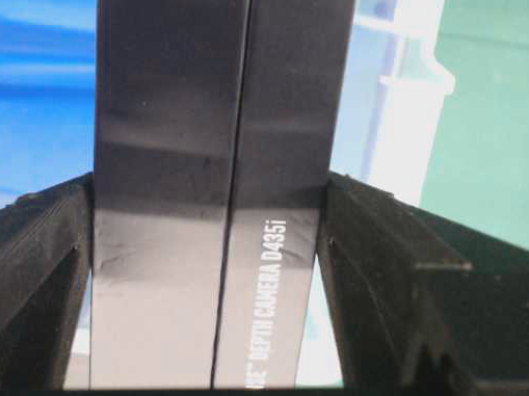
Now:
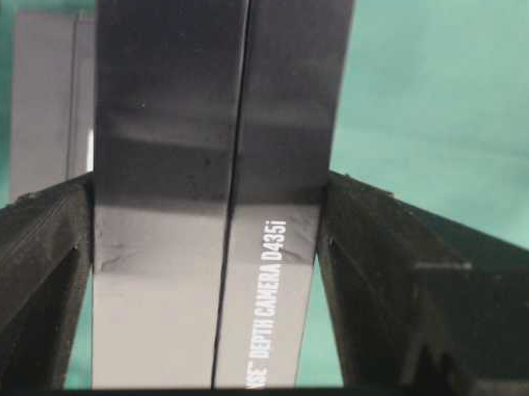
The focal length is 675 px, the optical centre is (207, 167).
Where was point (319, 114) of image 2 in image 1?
moved
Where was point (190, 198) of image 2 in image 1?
moved
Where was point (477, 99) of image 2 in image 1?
hidden
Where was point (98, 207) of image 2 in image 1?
moved
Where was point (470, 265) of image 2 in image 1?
on the gripper
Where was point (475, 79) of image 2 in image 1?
hidden
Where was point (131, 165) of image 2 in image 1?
moved
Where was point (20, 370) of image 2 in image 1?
on the gripper
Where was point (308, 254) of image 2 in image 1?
moved
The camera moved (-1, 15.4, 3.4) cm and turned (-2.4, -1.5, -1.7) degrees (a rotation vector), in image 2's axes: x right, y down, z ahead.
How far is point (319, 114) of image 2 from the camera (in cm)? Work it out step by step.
In image 1: it moved, so can't triangulate
Estimated depth ~ 13.9 cm
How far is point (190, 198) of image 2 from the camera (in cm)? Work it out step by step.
In image 1: it moved, so can't triangulate
Estimated depth ~ 14.6 cm
